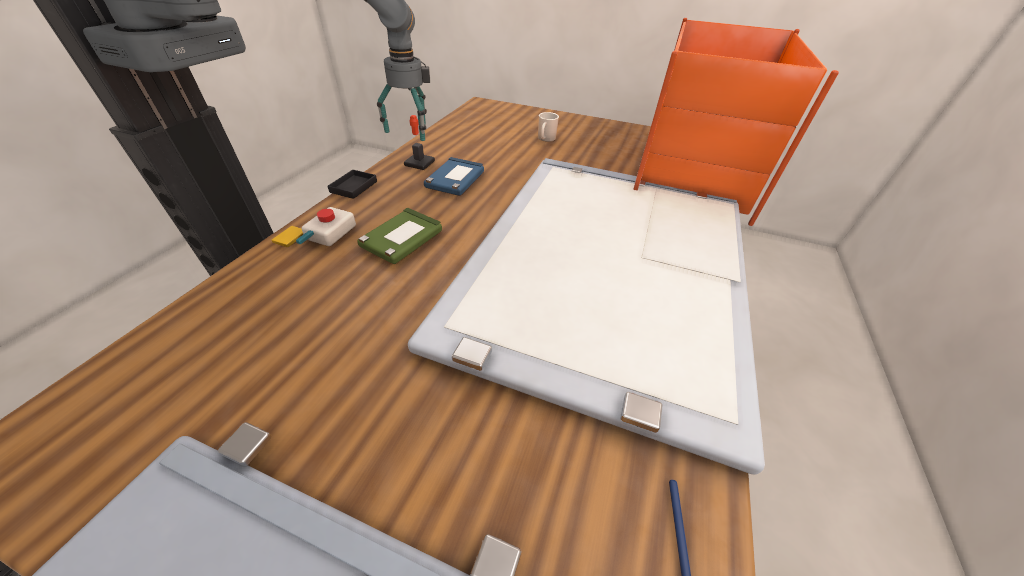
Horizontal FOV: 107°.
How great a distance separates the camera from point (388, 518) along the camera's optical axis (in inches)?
20.84

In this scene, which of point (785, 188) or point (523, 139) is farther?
point (785, 188)

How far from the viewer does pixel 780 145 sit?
0.996 m

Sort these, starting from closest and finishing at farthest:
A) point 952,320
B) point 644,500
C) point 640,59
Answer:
point 644,500 → point 952,320 → point 640,59

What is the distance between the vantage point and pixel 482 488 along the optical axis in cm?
56.2

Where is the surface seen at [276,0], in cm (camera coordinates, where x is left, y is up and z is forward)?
(138.8, 169.5, 224.9)

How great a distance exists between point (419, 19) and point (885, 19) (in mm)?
2325

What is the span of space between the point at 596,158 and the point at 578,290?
754 mm

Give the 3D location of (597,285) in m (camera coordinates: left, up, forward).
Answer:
(-0.187, 0.005, 0.836)

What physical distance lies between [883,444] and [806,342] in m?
0.476

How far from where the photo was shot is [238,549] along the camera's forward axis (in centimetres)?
47.3

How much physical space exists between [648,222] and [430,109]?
2.190m

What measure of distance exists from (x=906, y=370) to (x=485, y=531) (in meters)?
1.922

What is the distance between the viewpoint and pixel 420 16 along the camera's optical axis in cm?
231.2

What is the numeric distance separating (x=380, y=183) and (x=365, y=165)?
188.7cm

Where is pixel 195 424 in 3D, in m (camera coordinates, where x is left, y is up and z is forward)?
(0.511, -0.220, 0.616)

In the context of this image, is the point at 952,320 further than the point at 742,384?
Yes

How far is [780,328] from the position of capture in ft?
5.948

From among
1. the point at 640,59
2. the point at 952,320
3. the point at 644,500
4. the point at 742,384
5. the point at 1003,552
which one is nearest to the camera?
the point at 644,500

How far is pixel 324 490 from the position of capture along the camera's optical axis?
0.552 metres

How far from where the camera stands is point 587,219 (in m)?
1.025

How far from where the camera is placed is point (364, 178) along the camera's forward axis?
1207 mm

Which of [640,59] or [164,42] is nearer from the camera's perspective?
[164,42]
